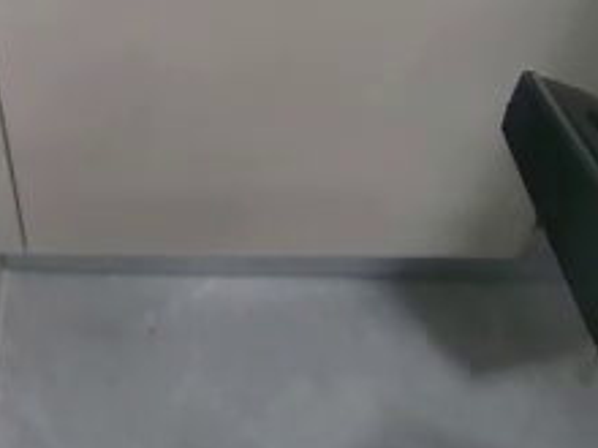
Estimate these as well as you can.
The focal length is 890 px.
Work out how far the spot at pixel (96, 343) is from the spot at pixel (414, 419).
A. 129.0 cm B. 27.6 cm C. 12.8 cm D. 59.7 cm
B

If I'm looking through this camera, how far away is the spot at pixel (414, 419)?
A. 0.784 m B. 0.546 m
A

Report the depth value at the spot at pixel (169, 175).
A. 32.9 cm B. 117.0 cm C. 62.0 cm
C

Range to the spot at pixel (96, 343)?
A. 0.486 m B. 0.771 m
B

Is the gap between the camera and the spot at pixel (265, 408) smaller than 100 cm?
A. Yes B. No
A

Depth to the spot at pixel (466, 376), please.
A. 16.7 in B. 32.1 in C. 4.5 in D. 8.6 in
B

